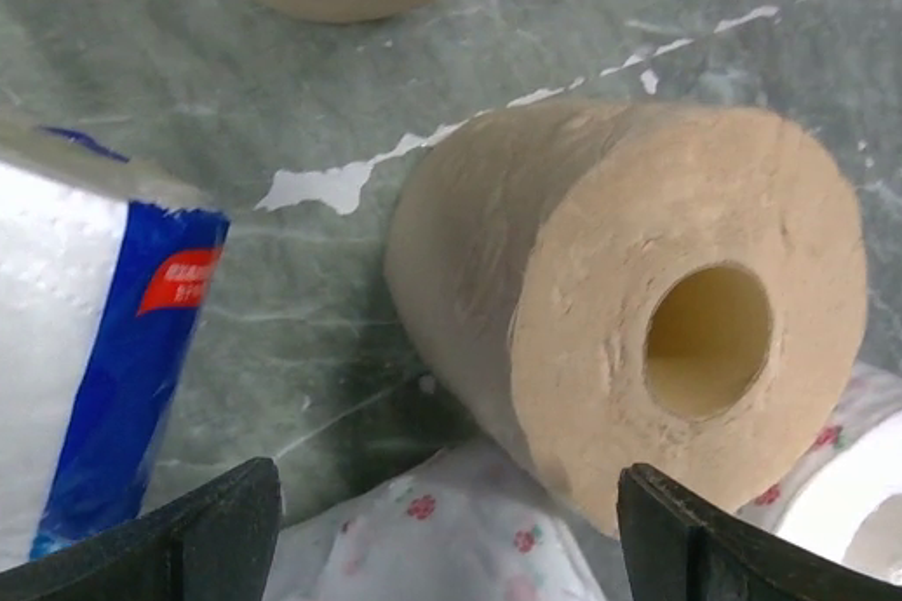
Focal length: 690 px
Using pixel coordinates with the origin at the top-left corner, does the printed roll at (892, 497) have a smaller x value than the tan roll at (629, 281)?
no
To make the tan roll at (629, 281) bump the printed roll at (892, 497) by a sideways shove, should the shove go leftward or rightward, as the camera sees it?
rightward
